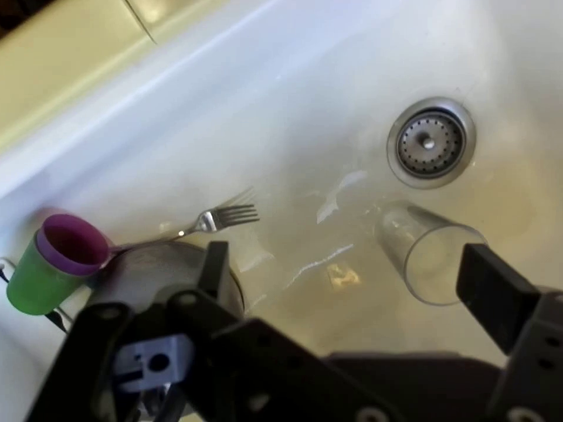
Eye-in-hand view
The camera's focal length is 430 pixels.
Suppose the frame gets spun around a half turn. Would the drain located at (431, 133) then be to the left or right of the green cup?
[1] left
[2] right
Answer:
1
Approaching the drain to sweep it over to the green cup: come at it from the left or right, in camera terms?
[1] right
[2] left
Answer:
1
If the photo is trimmed a little at a time from the top, which of the drain or the green cup gets cut off first?
[1] the green cup
[2] the drain
Answer:
2
